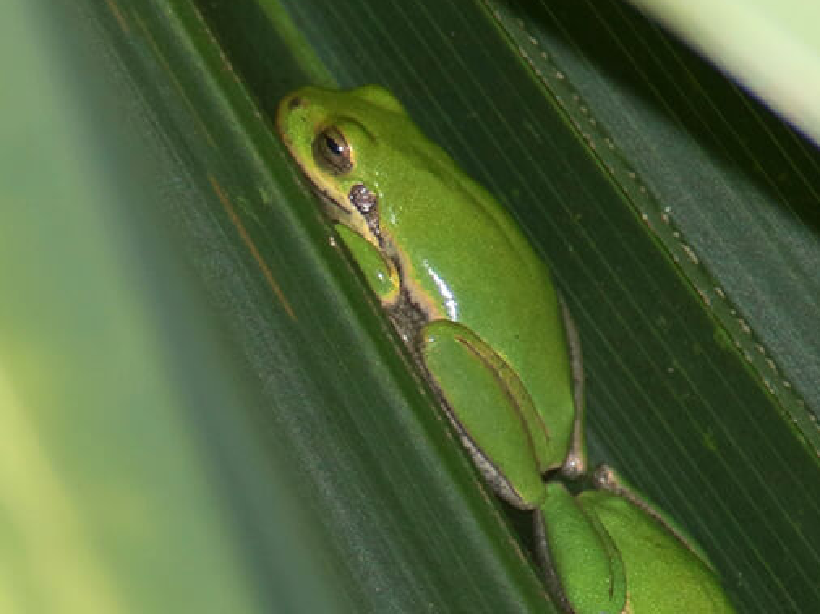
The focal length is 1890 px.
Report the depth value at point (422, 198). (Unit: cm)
I'd estimate 16 cm.
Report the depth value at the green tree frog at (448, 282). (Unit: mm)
It's roughly 156 mm from the lens.
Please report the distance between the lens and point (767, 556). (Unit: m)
I'd say 0.15 m.
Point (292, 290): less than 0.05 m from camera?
no
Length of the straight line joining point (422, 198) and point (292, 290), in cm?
4 cm or so.
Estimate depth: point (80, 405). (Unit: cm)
Close to 9 cm.
